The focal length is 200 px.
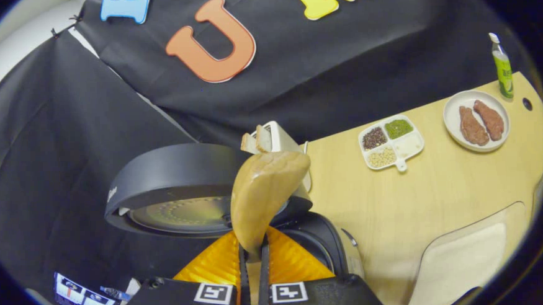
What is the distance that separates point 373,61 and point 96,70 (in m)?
1.068

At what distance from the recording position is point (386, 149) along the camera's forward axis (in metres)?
0.471

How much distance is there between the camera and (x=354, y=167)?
0.523 meters

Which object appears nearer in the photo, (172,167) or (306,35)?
(172,167)

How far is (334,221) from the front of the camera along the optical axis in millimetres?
450

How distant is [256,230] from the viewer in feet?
0.357

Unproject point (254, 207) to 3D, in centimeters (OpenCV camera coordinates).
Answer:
(-0.8, 3.3, 10.1)

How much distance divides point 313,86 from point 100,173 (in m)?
1.150

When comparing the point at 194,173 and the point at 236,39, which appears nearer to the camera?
the point at 194,173

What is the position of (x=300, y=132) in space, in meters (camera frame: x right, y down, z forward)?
(0.119, -0.091, 0.800)

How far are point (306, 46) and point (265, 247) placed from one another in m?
0.653

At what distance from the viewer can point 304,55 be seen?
0.586 metres

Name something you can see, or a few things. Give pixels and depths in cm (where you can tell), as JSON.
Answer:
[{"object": "plate", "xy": [475, 121]}, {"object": "wooden spoon", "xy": [261, 199], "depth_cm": 9.9}, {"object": "pale mat", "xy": [457, 267]}, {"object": "tube", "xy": [502, 68]}]

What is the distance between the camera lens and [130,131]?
2.363 ft

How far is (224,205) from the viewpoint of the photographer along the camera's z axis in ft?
0.808

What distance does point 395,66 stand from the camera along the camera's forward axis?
52.0 cm

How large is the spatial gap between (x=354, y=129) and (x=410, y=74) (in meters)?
0.323

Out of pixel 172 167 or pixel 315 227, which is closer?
pixel 172 167
